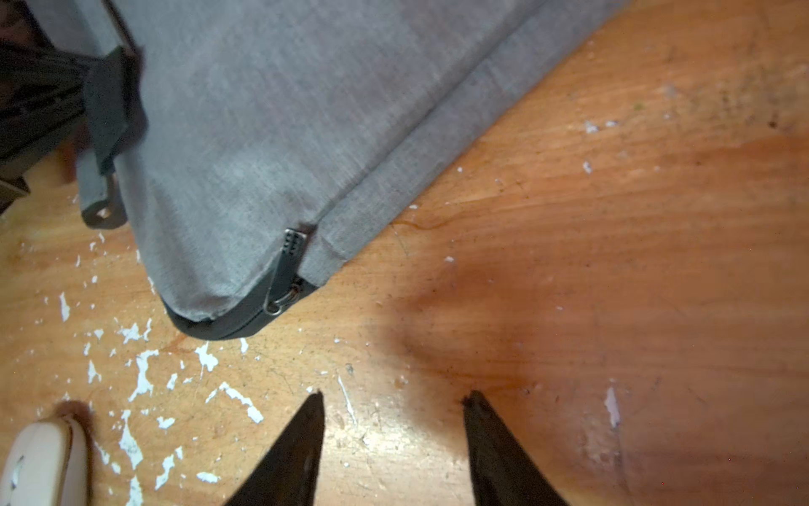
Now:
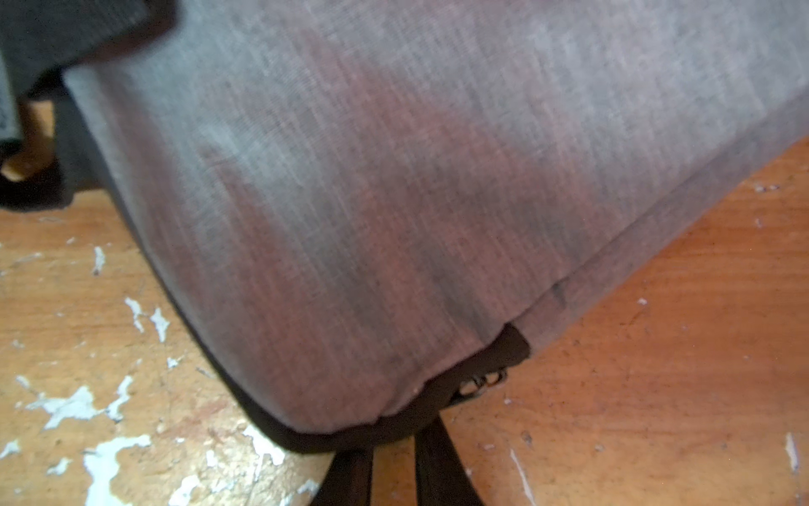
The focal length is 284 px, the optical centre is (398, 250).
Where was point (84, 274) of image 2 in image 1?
[133, 265]
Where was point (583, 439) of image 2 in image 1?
[392, 373]
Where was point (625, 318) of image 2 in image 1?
[433, 274]
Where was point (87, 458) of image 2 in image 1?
[137, 359]
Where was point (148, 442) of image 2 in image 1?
[158, 353]
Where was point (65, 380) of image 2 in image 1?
[129, 319]
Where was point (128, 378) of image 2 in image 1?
[150, 319]
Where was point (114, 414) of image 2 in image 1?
[145, 338]
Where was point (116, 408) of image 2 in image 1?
[146, 334]
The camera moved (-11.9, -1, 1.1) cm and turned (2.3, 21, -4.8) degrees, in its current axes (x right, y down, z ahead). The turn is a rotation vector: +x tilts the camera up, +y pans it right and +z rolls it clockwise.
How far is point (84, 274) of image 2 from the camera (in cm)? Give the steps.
In image 1: (133, 265)
Lens distortion: small
Without the rotation = (133, 265) rotated by (-2.3, -21, 4.8) degrees = (-187, 247)
Shift in x = -187 − 84 = -271 px
Pixels from centre = -187 − 398 = -585 px
Depth = (focal length × move right − pixels from centre × move ahead) / shift = (284 × (-11.9) − (-585) × 1.1) / (-271) = (-3379.6 − (-643.5)) / (-271) = -2736.1 / (-271) = 10.1 cm
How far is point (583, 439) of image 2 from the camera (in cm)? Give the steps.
In image 1: (392, 373)
Lens distortion: small, but non-square pixels can throw off triangulation
Estimated depth ≈ 10.3 cm
